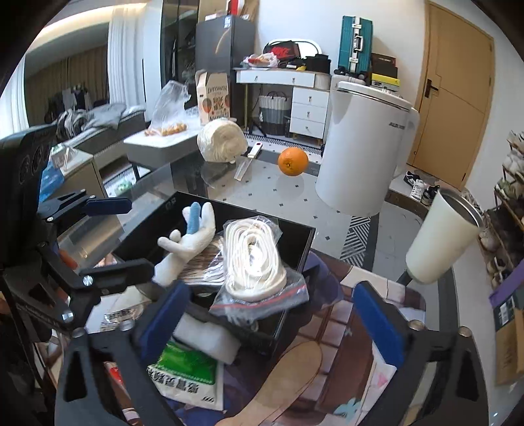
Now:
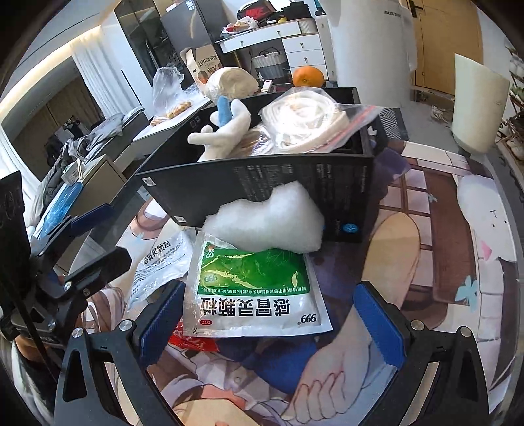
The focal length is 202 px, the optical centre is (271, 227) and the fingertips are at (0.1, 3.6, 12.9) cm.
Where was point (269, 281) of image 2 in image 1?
[189, 370]
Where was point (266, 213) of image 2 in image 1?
[198, 334]
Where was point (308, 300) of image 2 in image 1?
[211, 389]
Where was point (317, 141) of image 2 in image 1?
[253, 298]
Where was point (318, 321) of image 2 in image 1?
[214, 403]
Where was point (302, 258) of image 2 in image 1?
[216, 362]
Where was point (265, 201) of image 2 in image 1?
[201, 323]
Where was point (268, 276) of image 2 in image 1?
[189, 367]
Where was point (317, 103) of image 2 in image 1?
[268, 250]
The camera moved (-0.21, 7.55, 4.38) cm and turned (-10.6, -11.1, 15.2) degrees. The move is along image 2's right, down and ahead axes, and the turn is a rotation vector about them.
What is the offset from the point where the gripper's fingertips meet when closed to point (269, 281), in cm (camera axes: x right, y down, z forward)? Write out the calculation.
Same point in image 1: (189, 370)
Lens distortion: too large to triangulate
Depth by eye ≈ 11.4 cm
Right of the camera = (x - centre x) × depth / focal length = (269 - 271) × 11.4 / 202 = -0.1 cm
Down from the camera = (y - centre y) × depth / focal length = (281 - 227) × 11.4 / 202 = 3.0 cm
From the fingertips = (right, down, depth) - fingertips = (-0.1, 3.0, 11.4) - (0.1, 3.6, 12.9) = (-0.2, -0.6, -1.5) cm
Is that point where the fingertips would close? yes
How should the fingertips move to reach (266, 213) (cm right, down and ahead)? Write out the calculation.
Same point in image 1: (198, 334)
Lens distortion: too large to triangulate
Depth by eye ≈ 11.3 cm
Right of the camera = (x - centre x) × depth / focal length = (266 - 271) × 11.3 / 202 = -0.3 cm
Down from the camera = (y - centre y) × depth / focal length = (213 - 227) × 11.3 / 202 = -0.8 cm
From the fingertips = (right, down, depth) - fingertips = (-0.3, -0.8, 11.3) - (0.1, 3.6, 12.9) = (-0.4, -4.4, -1.6) cm
Is that point where the fingertips would close? no
